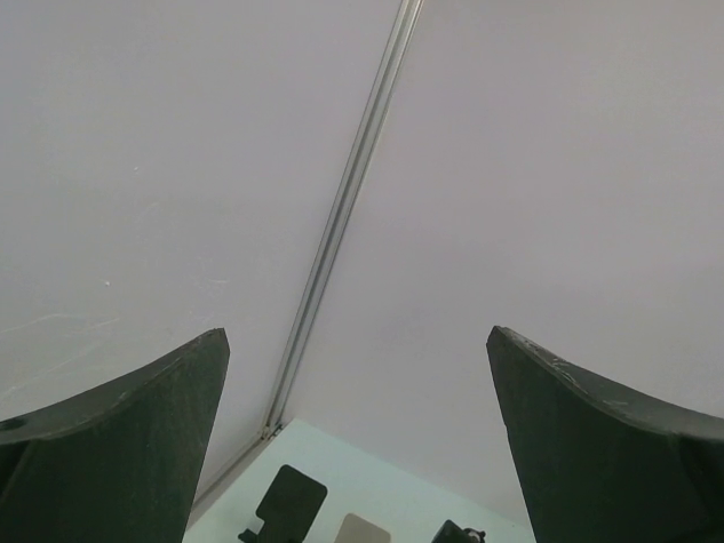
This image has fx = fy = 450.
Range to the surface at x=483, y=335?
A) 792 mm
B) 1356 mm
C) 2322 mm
A) 792 mm
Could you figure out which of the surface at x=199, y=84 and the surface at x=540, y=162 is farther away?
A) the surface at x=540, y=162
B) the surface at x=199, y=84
A) the surface at x=540, y=162
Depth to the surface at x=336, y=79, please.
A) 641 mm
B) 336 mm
A) 641 mm
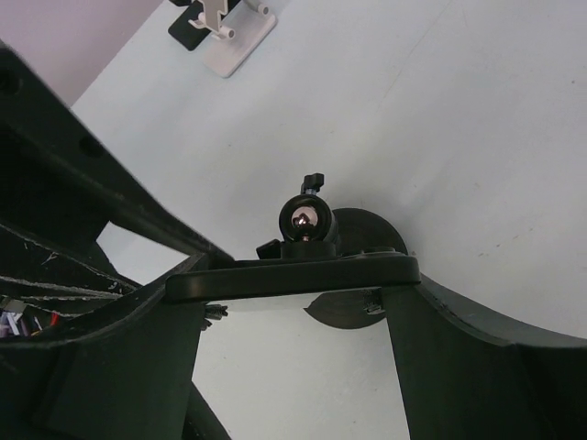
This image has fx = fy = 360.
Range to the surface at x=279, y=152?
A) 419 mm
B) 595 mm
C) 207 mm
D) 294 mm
A) 419 mm
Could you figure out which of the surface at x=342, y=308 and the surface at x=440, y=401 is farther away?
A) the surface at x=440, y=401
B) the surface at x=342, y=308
B) the surface at x=342, y=308
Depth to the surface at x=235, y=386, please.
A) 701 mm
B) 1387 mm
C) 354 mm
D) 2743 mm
C) 354 mm
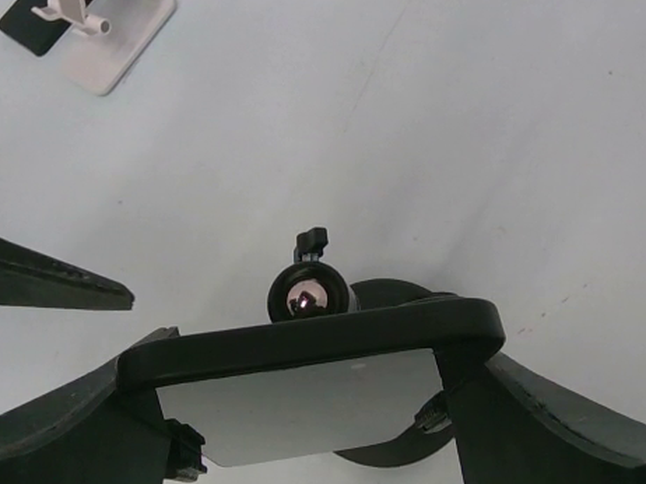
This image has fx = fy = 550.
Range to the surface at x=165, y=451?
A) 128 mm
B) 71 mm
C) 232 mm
A) 128 mm
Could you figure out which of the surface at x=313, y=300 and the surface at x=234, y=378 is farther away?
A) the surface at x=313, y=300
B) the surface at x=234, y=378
A) the surface at x=313, y=300
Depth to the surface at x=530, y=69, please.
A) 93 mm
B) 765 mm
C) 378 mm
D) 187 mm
C) 378 mm
